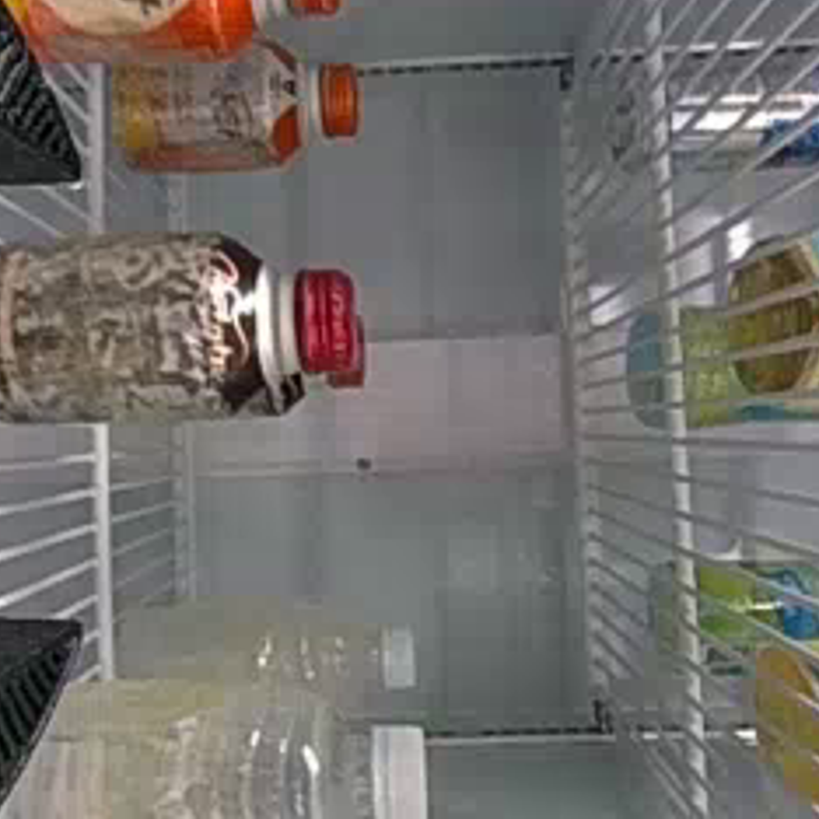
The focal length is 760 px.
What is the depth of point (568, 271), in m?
0.53
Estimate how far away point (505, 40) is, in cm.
49.8
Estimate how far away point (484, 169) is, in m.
0.55
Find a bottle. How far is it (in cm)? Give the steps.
Position in the image: (208, 117)
Edge pixels: (113, 126), (359, 91)
Span in pixels = √((359 − 113)² + (126 − 91)²) = 248 px
Actual span ≈ 12.9 cm
Distance = focal length × actual span ÷ span in pixels = 760 × 12.9 ÷ 248 = 39.5 cm
